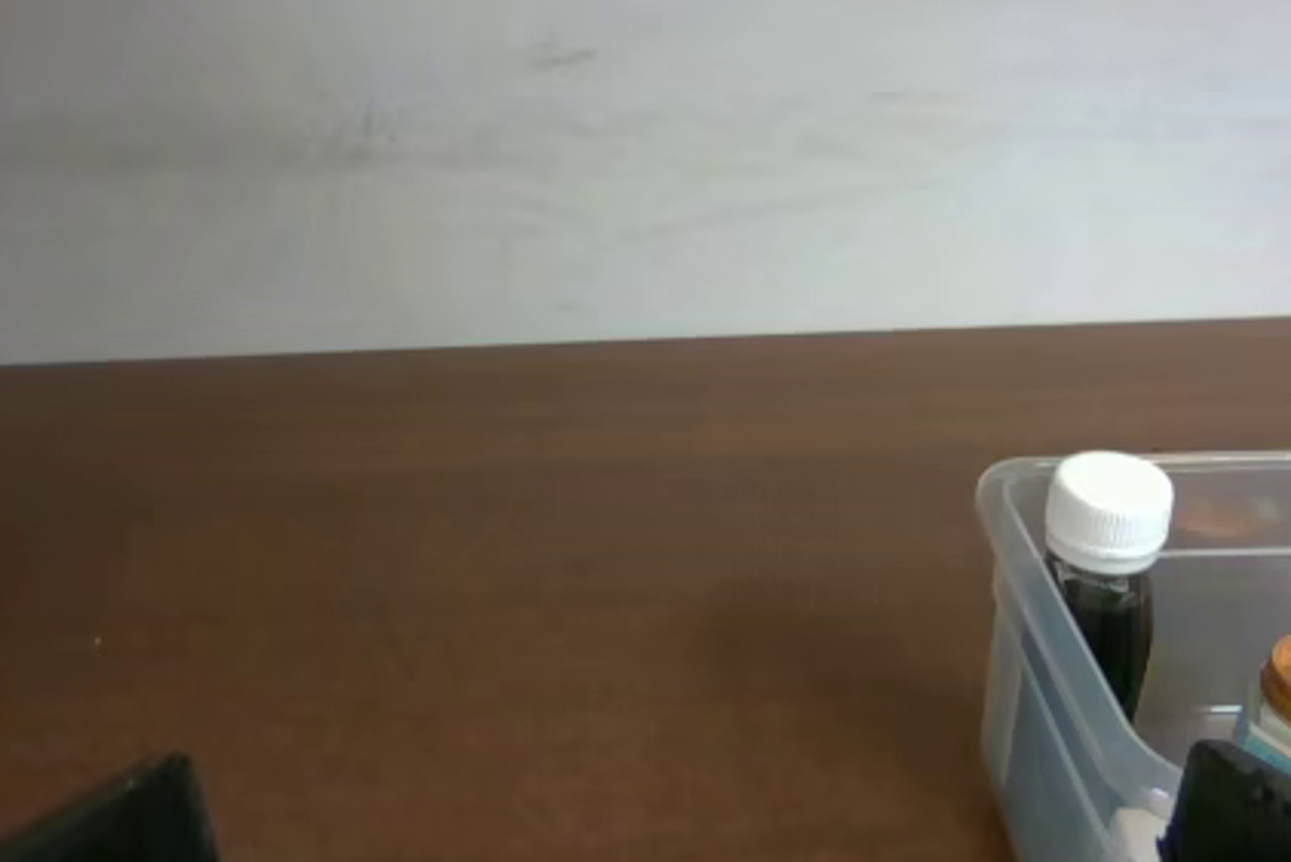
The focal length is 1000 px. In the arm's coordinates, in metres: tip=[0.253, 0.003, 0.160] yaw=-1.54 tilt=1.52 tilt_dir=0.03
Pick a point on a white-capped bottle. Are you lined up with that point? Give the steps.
White-capped bottle: pixel (1111, 556)
Going straight down, the gripper lands: below the image
Error right in the image ≈ 0.104 m
Error up in the image ≈ 0.142 m
Image right, in the arm's axes = (cos(yaw), sin(yaw)) = (cos(-1.54), sin(-1.54)) = (0.031, -1.000)
Image up, in the arm's axes = (-sin(yaw), cos(yaw)) = (1.000, 0.031)
Move = error right * image right + error up * image up = 0.104 * (0.031, -1.000) + 0.142 * (1.000, 0.031) = (0.145, -0.100) m
Target = tip + move = (0.253, 0.003) + (0.145, -0.100) = (0.398, -0.097) m
Distance to move = sqrt(0.145^2 + (-0.100)^2) = 0.176 m
Lined up (within 0.02 m)? 0.176 >= 0.02, so no
